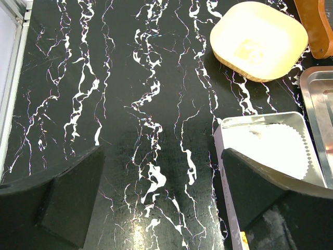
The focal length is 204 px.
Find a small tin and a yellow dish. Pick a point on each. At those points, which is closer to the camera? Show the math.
Small tin: at (223, 125), depth ≈ 29.0 cm
Yellow dish: at (257, 39), depth ≈ 37.2 cm
Depths: 29.0 < 37.2
Answer: small tin
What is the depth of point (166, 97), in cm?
34.3
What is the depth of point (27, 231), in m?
0.075
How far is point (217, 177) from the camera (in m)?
0.297
